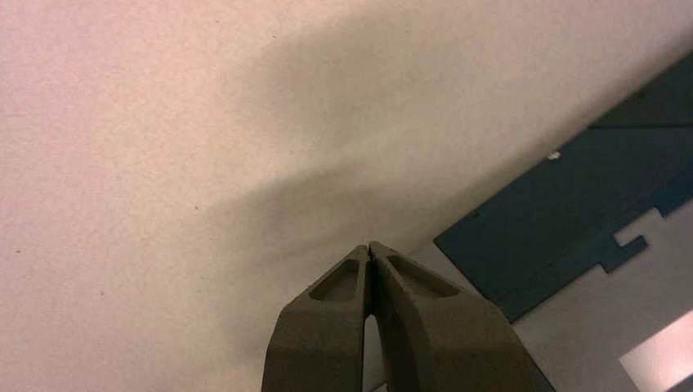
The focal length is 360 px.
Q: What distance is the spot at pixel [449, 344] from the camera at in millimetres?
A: About 71mm.
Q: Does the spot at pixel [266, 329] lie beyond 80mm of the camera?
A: Yes
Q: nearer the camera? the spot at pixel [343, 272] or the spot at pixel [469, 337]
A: The spot at pixel [469, 337] is closer to the camera.
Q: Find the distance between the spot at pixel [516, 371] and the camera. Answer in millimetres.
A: Estimated at 69mm.
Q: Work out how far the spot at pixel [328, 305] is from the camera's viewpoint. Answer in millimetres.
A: I'd say 86mm.
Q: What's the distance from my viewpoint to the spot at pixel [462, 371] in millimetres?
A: 69mm.
